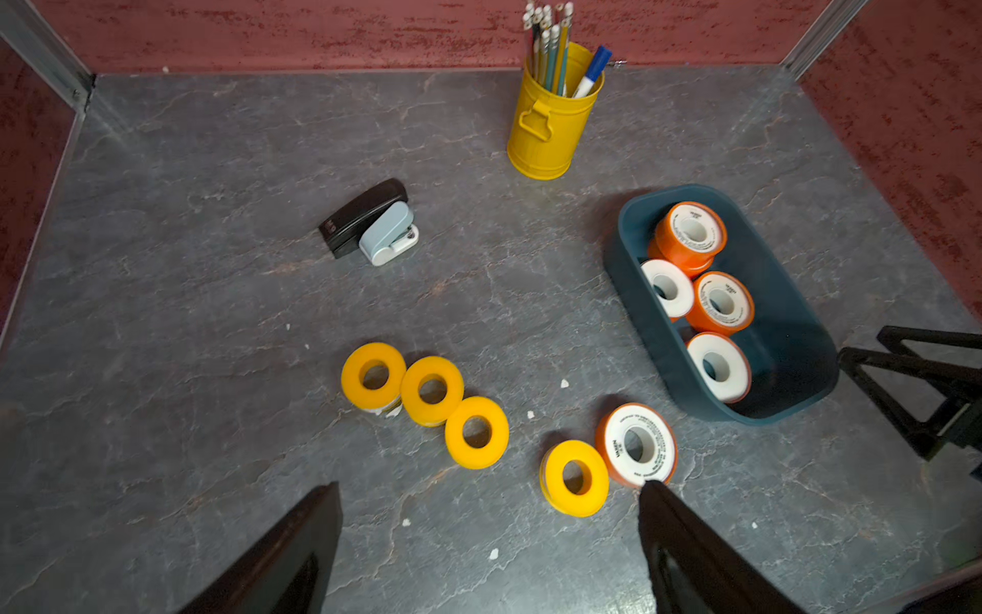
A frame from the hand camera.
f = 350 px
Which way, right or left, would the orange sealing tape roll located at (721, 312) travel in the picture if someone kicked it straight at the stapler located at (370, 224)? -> Left
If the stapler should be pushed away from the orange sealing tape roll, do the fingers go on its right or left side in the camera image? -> Right
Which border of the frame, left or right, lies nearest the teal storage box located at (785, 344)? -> Right
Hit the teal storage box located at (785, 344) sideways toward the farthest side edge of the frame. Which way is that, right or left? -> Left
